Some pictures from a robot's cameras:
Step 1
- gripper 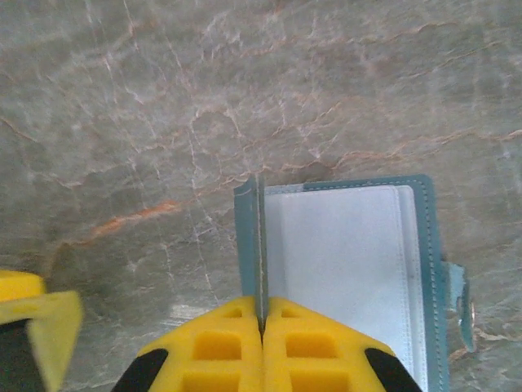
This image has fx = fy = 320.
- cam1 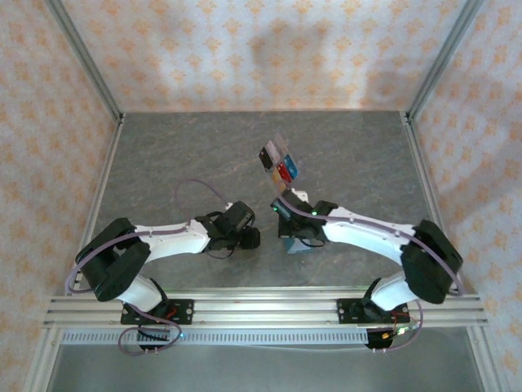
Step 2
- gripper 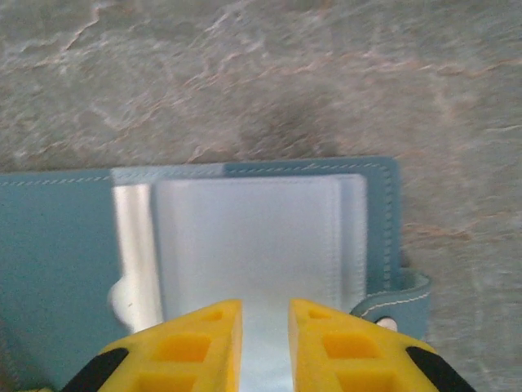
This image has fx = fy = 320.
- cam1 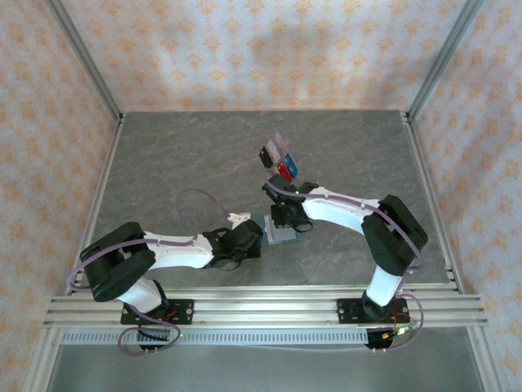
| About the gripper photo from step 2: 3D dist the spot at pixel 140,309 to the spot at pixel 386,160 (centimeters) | 11 |
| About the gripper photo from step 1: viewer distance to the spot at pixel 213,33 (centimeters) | 16 |
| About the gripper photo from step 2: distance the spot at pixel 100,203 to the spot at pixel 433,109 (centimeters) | 12 |
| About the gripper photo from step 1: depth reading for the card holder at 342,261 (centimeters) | 15 |
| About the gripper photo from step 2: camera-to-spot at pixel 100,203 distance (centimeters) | 12 |
